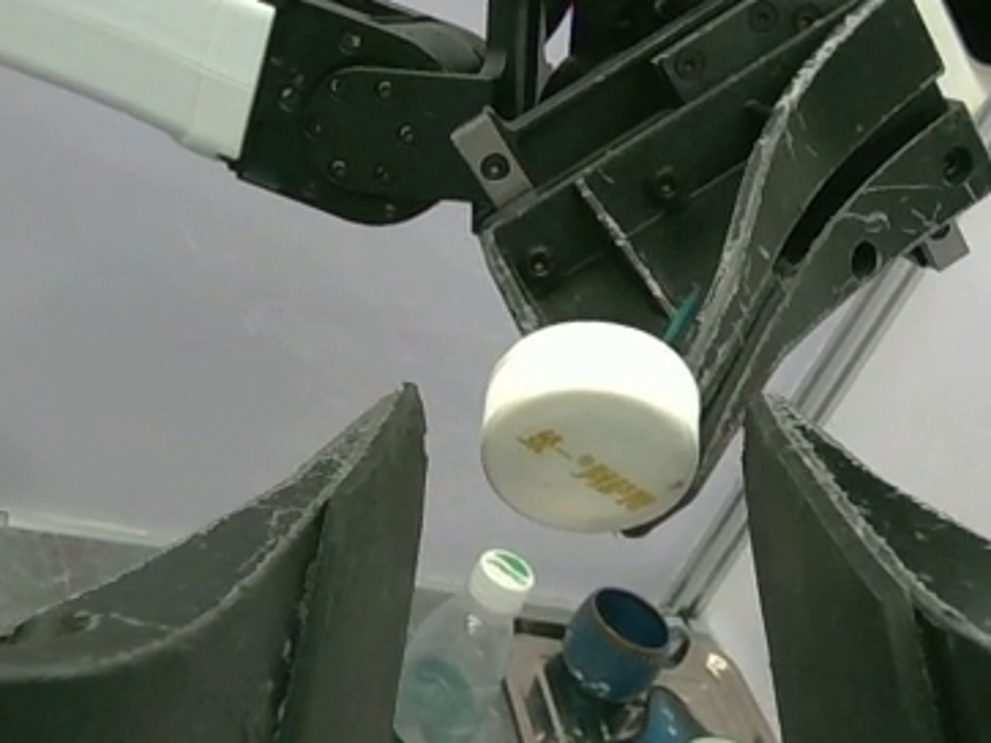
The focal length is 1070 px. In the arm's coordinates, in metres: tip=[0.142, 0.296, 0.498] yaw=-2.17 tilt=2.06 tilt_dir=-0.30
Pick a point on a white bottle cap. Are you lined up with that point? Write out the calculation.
White bottle cap: at (593, 400)
Spot straight below the gripper: (584, 427)
Offset right in the picture ≈ -0.004 m
Offset up in the picture ≈ -0.012 m (as if seen from straight overhead; perspective puts the point's pixel above the landing spot)
Picture right, in the arm's axes = (cos(yaw), sin(yaw)) = (cos(-2.17), sin(-2.17)) = (-0.564, -0.826)
Picture up, in the arm's axes = (-sin(yaw), cos(yaw)) = (0.826, -0.564)
Move = offset right * picture right + offset up * picture up = -0.004 * (-0.564, -0.826) + (-0.012) * (0.826, -0.564) = (-0.008, 0.010) m
Goal = tip + move = (0.142, 0.296) + (-0.008, 0.010) = (0.134, 0.306) m
Length of the move = sqrt((-0.008)^2 + 0.010^2) = 0.013 m
Lined up (within 0.02 m)? 0.013 < 0.02, so yes
